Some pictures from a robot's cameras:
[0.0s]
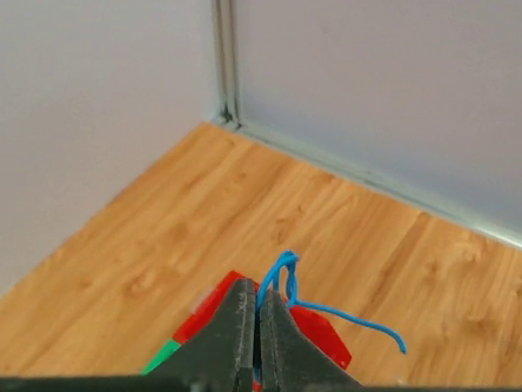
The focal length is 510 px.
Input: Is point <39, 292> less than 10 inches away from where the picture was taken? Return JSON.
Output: {"value": false}
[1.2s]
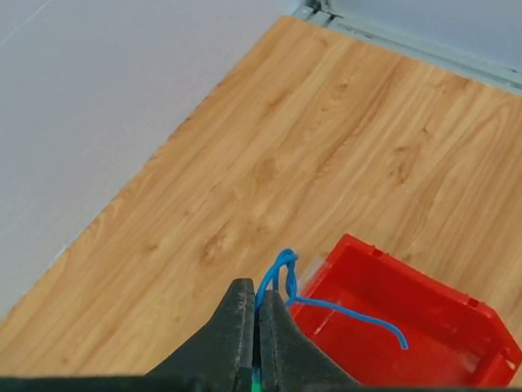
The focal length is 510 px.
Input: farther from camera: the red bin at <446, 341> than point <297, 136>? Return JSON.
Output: {"value": false}
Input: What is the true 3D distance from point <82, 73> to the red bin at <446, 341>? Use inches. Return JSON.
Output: {"value_in": 17.1}
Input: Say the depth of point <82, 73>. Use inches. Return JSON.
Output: {"value_in": 20.2}
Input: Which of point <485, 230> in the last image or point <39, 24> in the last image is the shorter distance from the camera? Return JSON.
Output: {"value": "point <39, 24> in the last image"}
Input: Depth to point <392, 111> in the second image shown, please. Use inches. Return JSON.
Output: {"value_in": 24.9}
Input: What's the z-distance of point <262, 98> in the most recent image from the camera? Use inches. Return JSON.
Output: {"value_in": 26.6}
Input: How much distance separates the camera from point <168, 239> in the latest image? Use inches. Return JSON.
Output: {"value_in": 22.7}
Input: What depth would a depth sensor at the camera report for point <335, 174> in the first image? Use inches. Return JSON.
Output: {"value_in": 34.6}
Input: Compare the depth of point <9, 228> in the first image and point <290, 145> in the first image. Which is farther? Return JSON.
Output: {"value": "point <290, 145> in the first image"}
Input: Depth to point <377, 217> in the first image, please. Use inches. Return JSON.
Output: {"value_in": 31.9}
